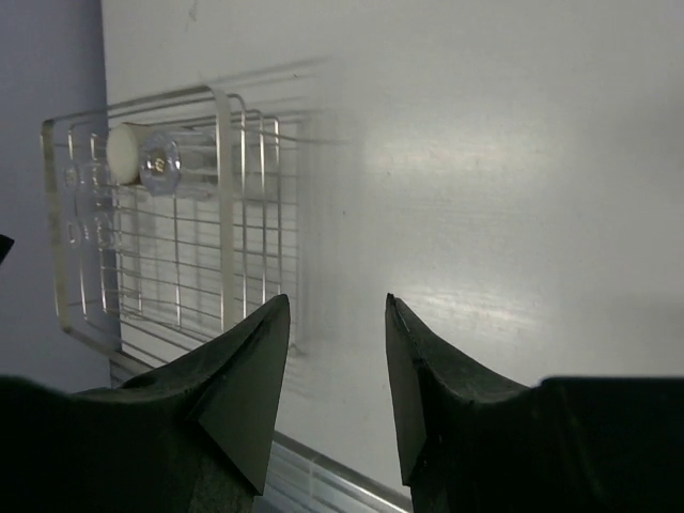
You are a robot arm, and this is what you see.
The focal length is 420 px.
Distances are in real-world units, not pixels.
d(the spot at [521, 358], the spot at [626, 471]) - 337 millimeters.
depth to the spot at [295, 222] - 467 millimeters.
depth at the spot at [521, 358] - 336 millimeters.
measured depth of the spot at [139, 17] - 604 millimeters.
